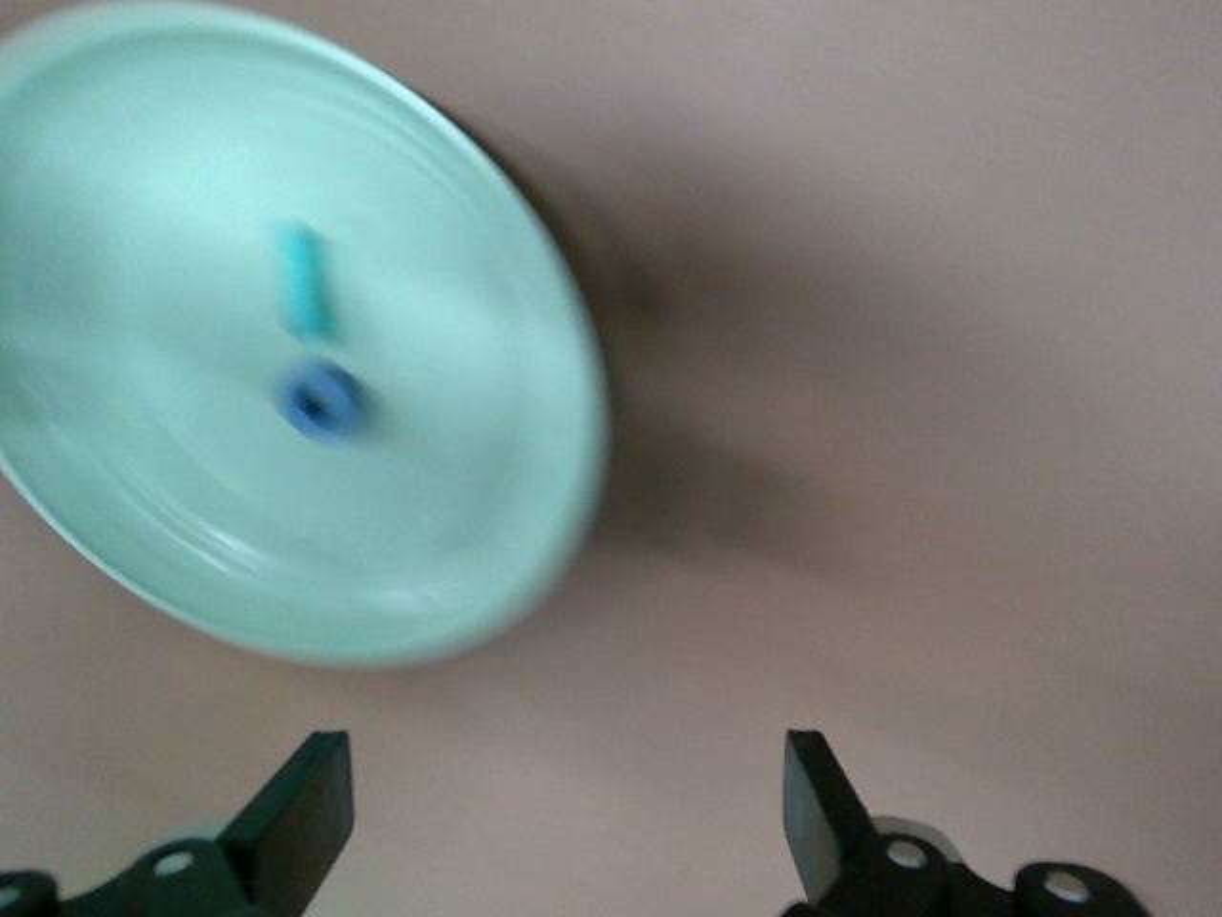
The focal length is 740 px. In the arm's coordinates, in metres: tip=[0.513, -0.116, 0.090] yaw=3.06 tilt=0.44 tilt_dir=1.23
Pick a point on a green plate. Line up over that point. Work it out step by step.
Green plate: at (153, 497)
Going straight down, the gripper lands at: (619, 507)
Error right in the picture ≈ -0.161 m
Error up in the picture ≈ 0.004 m
Picture right, in the arm's axes = (cos(yaw), sin(yaw)) = (cos(3.06), sin(3.06)) = (-0.997, 0.082)
Picture up, in the arm's axes = (-sin(yaw), cos(yaw)) = (-0.082, -0.997)
Move = error right × picture right + error up × picture up = -0.161 × (-0.997, 0.082) + 0.004 × (-0.082, -0.997) = (0.160, -0.017) m
Goal = tip + move = (0.513, -0.116) + (0.160, -0.017) = (0.673, -0.133) m
Distance to move = √(0.160² + (-0.017)²) = 0.161 m
Lined up already (within 0.02 m)? 0.161 ≥ 0.02, so no
